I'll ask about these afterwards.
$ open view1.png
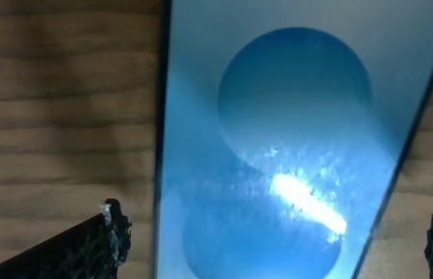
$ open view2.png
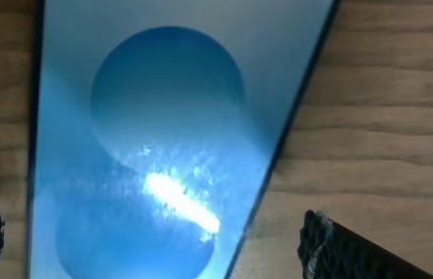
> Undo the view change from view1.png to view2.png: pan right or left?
left
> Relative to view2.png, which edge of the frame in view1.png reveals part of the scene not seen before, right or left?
left
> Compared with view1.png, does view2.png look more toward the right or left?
right
